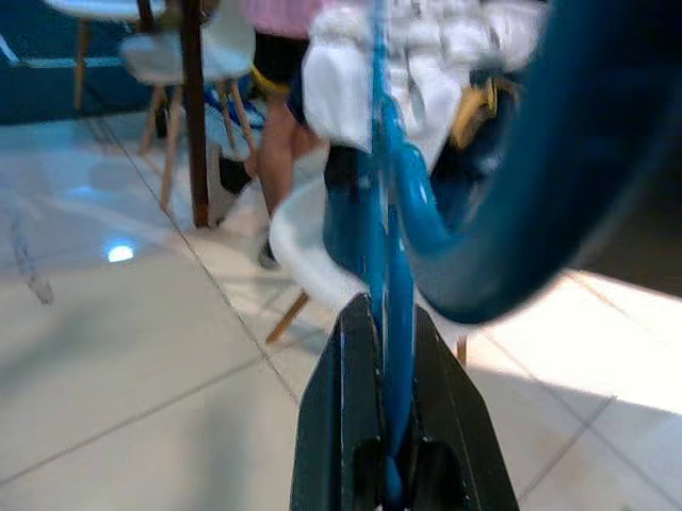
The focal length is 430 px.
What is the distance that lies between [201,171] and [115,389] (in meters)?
0.583

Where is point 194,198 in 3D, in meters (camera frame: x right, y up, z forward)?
(-0.427, 0.132, 1.260)

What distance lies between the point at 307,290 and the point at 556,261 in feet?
2.389

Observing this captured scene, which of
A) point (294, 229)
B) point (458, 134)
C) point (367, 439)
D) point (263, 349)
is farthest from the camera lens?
point (263, 349)

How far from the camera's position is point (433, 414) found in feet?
0.225

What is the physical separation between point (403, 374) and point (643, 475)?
1.166 metres

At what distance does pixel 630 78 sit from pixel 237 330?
43.33 inches

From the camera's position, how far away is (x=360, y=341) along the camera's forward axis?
0.082 meters

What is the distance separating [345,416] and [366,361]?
1.2 cm

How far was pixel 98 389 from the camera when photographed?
0.908 meters

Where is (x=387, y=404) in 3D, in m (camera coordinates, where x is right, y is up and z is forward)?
(0.007, -0.026, 0.070)

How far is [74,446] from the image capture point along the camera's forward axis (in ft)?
2.712

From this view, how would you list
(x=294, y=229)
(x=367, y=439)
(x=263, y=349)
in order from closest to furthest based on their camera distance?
(x=367, y=439)
(x=294, y=229)
(x=263, y=349)

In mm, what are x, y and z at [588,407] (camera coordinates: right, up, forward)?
(591, -393, 1047)

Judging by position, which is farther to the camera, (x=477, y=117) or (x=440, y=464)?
(x=477, y=117)

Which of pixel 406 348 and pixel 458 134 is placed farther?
pixel 458 134

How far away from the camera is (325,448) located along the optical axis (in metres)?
0.064

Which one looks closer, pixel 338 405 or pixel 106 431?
pixel 338 405

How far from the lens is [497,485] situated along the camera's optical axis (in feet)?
0.201

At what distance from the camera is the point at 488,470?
63mm

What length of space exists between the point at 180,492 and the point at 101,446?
0.596 ft

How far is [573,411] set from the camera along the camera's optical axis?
3.378ft

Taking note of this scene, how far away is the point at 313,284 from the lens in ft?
2.459
